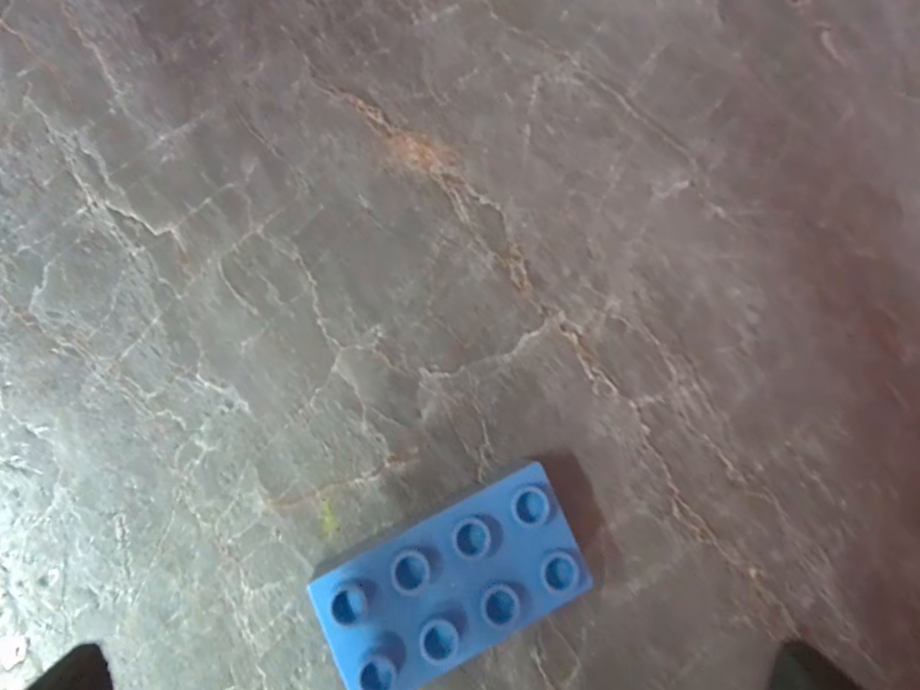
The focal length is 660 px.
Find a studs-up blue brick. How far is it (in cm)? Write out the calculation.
Position in the image: (440, 590)
Endpoints: (330, 649), (568, 527)
Size in pixels = √((568 - 330)² + (649 - 527)²) = 267 px
Physical size ≈ 6.4 cm
Distance from the camera = focal length · physical size / size in pixels = 660 · 6.4 / 267 = 15.8 cm
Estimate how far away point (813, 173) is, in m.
0.207
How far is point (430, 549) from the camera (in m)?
0.161
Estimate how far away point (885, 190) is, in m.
0.209
